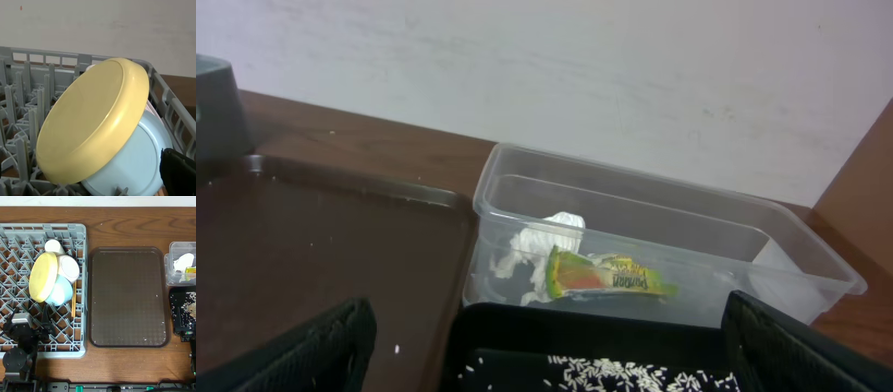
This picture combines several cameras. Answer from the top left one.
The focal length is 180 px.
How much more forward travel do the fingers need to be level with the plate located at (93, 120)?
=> 80 mm
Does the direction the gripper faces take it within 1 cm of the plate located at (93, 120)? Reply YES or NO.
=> NO
